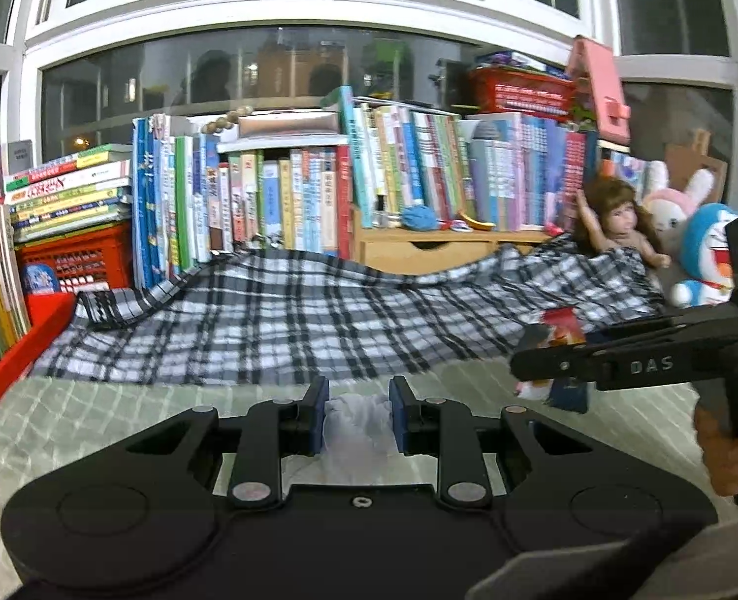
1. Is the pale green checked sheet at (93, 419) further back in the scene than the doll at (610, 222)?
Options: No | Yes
No
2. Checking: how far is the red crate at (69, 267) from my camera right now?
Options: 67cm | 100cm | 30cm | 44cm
44cm
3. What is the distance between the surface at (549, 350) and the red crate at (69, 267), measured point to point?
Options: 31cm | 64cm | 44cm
64cm
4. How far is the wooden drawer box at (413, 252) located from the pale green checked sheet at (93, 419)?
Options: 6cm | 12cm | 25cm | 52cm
52cm
